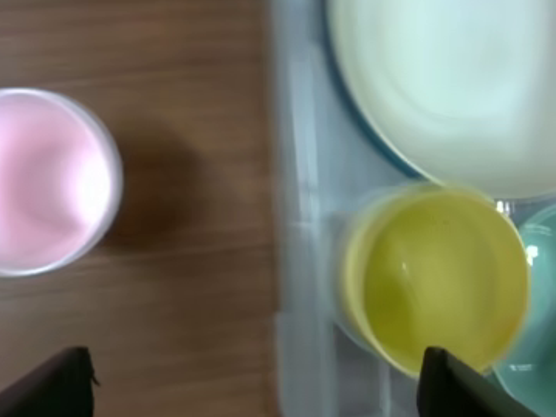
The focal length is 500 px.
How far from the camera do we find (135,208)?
295mm

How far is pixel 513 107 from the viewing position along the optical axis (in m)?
0.319

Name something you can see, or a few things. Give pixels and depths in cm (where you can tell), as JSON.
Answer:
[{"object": "container", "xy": [290, 224], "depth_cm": 31.3}, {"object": "yellow cup", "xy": [437, 278]}, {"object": "pink cup", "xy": [16, 180], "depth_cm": 24.1}]

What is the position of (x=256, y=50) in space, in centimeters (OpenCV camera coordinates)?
(-1.4, -9.8, 30.8)

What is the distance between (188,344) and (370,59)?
0.199 meters

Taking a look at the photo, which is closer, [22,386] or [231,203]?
[22,386]

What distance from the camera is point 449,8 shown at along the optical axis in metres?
0.303

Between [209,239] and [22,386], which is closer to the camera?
[22,386]

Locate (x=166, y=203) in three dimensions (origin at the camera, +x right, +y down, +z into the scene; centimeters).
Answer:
(-6.7, -0.3, 29.8)

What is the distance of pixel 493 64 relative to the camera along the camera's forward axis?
31.4 centimetres

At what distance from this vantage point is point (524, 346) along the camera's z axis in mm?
323

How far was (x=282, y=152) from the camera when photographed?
0.312 m

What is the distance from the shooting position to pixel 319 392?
1.046ft

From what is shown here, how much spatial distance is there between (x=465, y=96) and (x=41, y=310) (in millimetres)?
284

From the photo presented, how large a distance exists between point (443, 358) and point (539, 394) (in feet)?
0.840

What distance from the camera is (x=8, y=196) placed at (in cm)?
23.5

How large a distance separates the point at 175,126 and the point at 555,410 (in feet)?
0.874
